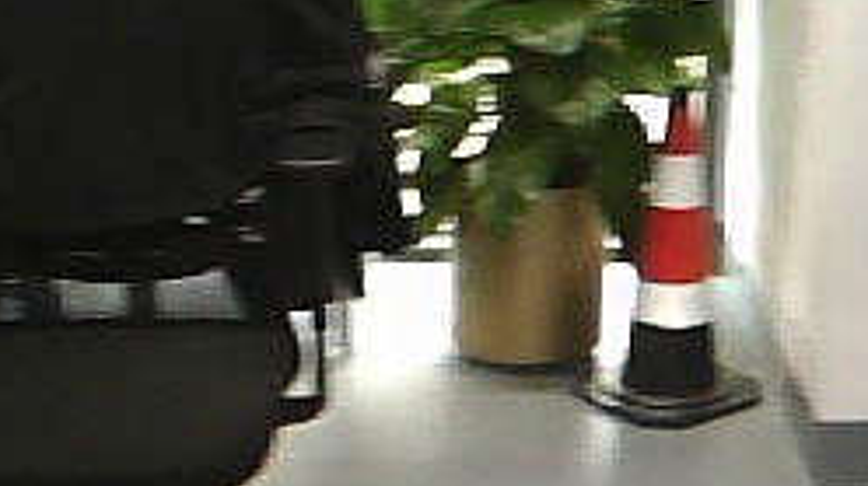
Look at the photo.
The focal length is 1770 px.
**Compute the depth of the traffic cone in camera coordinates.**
282.6 cm

